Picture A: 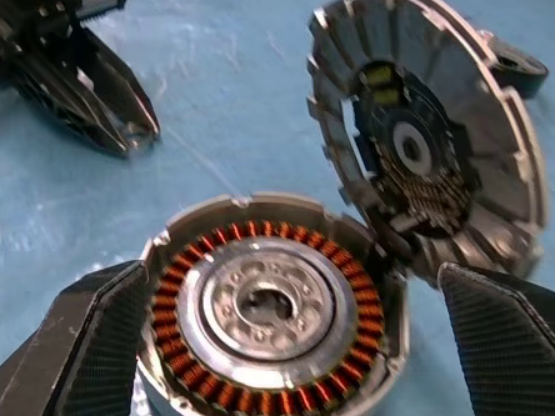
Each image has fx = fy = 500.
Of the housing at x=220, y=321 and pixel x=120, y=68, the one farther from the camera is pixel x=120, y=68.
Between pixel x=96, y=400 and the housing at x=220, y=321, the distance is ninety-two millimetres.
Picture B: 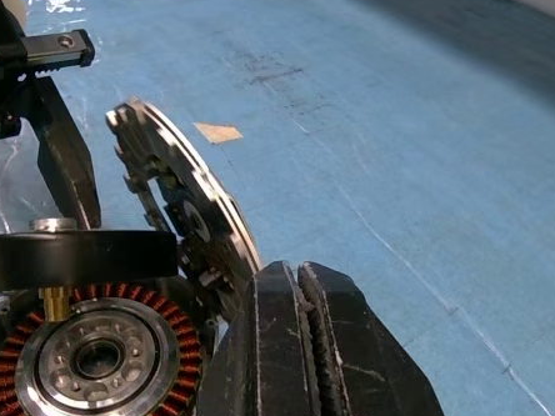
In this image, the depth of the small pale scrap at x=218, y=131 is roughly three hundred fifty-three millimetres.
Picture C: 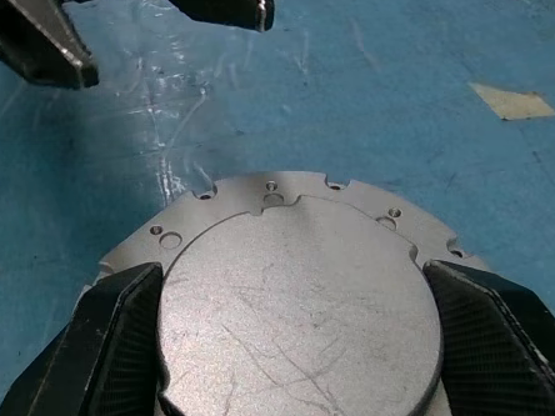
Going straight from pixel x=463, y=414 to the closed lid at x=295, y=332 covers thirty millimetres.
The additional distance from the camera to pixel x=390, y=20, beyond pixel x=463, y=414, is one hundred eighty-six millimetres.
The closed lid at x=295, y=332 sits eighty-seven millimetres from the camera.
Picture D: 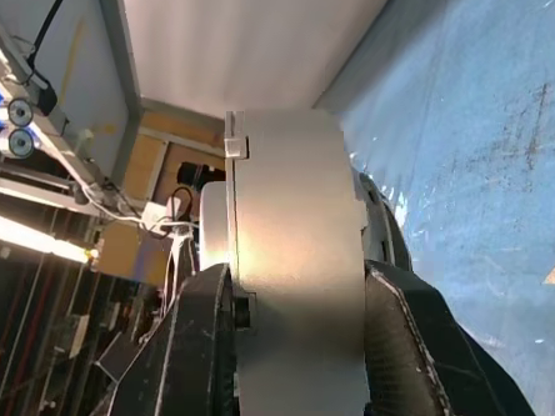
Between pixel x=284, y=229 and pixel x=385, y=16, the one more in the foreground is pixel x=284, y=229.
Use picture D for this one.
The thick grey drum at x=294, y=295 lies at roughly ninety millimetres from the camera.
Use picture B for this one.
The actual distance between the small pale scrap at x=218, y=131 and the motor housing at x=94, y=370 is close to two hundred fourteen millimetres.
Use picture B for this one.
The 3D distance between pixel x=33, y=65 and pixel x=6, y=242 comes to eighty-five millimetres.
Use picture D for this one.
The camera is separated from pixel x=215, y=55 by one thousand twenty-three millimetres.
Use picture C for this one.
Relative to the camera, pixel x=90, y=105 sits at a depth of two hundred twelve millimetres.
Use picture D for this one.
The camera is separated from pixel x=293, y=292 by ninety millimetres.
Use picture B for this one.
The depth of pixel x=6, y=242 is one hundred twenty-three millimetres.
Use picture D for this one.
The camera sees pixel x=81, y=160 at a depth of seven hundred thirty-two millimetres.
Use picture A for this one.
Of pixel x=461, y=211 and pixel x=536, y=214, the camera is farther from pixel x=461, y=211.
